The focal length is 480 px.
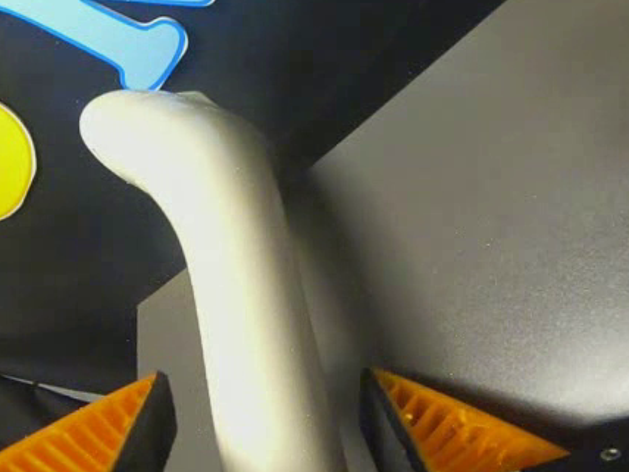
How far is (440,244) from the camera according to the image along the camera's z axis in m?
0.167

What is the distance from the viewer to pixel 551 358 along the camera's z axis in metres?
0.130

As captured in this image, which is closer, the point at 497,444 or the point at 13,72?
the point at 497,444

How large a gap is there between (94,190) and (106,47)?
9.27 inches

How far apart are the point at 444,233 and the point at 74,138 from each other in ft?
1.663

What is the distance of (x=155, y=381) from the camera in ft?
0.483

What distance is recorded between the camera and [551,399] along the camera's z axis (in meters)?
0.127

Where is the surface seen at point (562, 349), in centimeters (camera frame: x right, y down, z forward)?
(7.5, 4.1, 12.9)

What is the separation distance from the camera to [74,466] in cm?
9.0

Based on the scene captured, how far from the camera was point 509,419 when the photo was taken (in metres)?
0.135

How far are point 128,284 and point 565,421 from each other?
74.2 centimetres

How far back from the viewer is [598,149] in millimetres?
129

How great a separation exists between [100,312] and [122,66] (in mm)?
533

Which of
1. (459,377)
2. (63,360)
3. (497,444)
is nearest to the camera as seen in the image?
(497,444)

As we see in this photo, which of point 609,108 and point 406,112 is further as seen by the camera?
point 406,112

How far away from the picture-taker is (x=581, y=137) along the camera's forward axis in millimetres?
134

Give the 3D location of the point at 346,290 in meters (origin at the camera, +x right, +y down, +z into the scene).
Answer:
(0.013, 0.026, 0.196)
